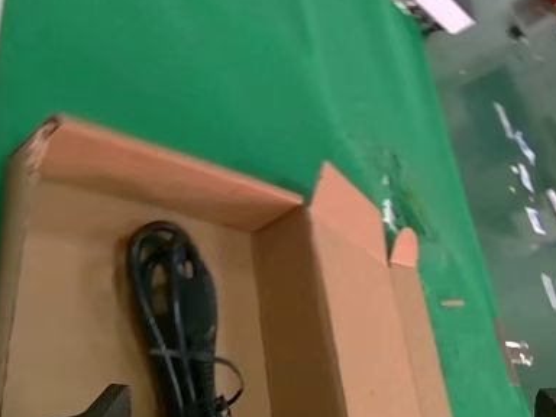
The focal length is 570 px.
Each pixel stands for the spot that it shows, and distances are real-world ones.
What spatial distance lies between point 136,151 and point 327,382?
0.173 metres

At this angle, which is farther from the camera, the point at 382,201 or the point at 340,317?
the point at 382,201

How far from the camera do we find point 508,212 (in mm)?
3079

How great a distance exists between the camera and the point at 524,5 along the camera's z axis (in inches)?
212.92

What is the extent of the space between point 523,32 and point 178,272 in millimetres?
5459

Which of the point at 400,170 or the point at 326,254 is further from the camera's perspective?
the point at 400,170

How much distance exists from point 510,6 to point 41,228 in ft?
18.211

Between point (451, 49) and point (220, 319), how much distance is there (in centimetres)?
348.7

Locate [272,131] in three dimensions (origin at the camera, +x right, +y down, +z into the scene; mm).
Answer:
(-4, -65, 474)

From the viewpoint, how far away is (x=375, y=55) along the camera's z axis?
685 mm

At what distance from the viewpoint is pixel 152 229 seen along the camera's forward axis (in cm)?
32.9

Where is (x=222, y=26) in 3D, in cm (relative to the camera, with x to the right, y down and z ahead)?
(-4.7, -15.5, 47.3)

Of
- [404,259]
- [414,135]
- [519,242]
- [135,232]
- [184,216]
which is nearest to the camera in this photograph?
[135,232]

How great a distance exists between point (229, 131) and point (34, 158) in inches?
7.55

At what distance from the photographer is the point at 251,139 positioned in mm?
449

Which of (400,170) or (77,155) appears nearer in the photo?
(77,155)

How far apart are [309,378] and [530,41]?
546.9cm

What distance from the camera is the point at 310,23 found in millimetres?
592

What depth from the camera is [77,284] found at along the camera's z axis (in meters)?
0.296

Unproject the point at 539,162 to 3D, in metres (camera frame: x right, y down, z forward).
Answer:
(1.792, -0.313, 3.800)

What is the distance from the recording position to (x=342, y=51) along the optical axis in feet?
2.045

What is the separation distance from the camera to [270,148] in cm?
46.2

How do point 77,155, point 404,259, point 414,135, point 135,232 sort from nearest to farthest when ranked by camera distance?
point 77,155 < point 135,232 < point 404,259 < point 414,135
